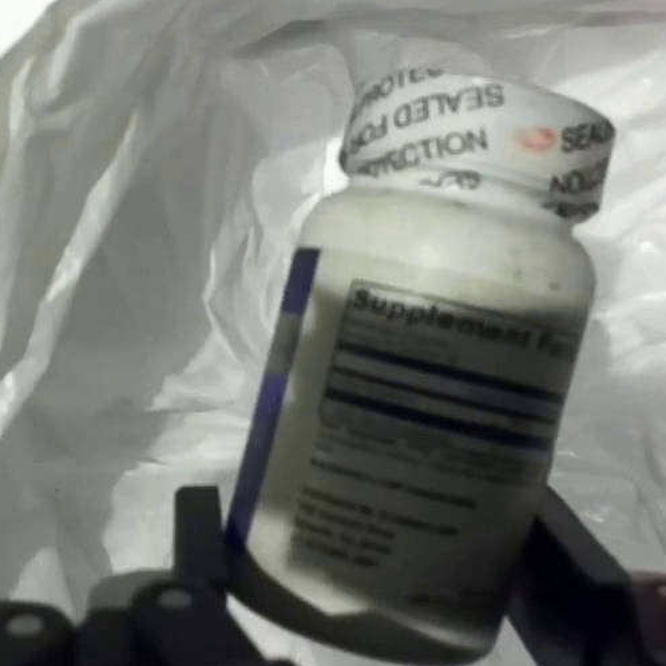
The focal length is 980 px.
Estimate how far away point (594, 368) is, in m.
0.247
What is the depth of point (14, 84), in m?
0.165
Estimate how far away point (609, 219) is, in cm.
24.0
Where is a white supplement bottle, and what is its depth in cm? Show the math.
Location: (393, 474)
Edge pixels: (349, 648), (493, 80)
Size in pixels = sqrt((493 - 349)^2 + (648 - 80)^2) = 586 px
Physical size: about 8.6 cm
Distance = focal length * physical size / size in pixels = 980 * 8.6 / 586 = 14.4 cm
